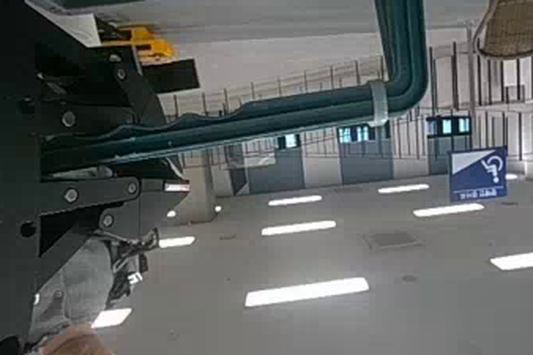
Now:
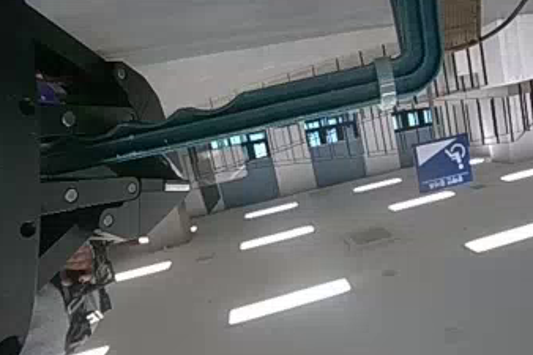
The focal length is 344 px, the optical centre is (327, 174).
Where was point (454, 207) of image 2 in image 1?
[482, 221]
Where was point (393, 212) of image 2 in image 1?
[418, 218]
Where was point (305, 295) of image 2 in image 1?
[321, 288]
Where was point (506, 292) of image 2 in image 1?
[531, 315]
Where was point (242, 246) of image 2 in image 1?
[263, 232]
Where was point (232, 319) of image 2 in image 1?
[248, 302]
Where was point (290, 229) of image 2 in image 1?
[313, 221]
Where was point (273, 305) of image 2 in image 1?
[289, 293]
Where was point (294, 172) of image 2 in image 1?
[320, 166]
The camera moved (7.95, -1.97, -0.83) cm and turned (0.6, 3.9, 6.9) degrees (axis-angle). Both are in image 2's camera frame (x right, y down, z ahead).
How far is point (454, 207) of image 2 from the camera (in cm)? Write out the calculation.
In image 1: (482, 221)
Lens distortion: small
Corrected for the turn = (482, 221) rotated by (-0.6, -3.9, -6.9) degrees = (459, 206)
Parallax in x = 459 − 454 = 5 px, too small to triangulate
Estimated depth ≈ 516.6 cm
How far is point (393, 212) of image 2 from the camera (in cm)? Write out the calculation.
In image 1: (418, 218)
Lens distortion: small
Corrected for the turn = (418, 218) rotated by (-0.6, -3.9, -6.9) degrees = (398, 211)
Parallax in x = 398 − 393 = 5 px, too small to triangulate
Estimated depth ≈ 560.3 cm
